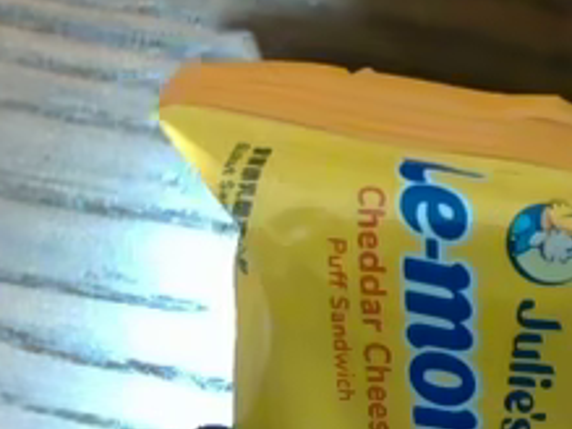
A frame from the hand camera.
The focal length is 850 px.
Looking at this photo, is point [16, 359] farther from the camera than point [372, 53]?
Yes.
Looking at this photo, is point [312, 22] farther from the camera than point [126, 357]?
No.
Looking at this photo, is point [176, 398] farther from the camera than point [288, 422]?
Yes.
How far does the camera sit from point [50, 87]?
11 cm.
Can you measure point [372, 53] to point [126, 357]?
5 cm.
What is the direct line distance between point [16, 359] and point [288, 422]?
5 cm.
